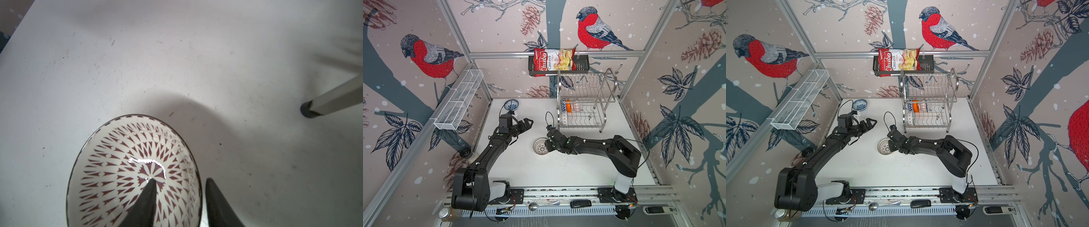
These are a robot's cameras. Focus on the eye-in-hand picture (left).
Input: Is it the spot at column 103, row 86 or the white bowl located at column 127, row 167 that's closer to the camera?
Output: white bowl located at column 127, row 167
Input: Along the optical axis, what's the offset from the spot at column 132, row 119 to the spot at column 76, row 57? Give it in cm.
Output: 11.0
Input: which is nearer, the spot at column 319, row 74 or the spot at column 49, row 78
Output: spot at column 319, row 74
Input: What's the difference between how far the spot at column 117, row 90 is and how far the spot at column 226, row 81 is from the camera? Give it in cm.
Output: 3.4
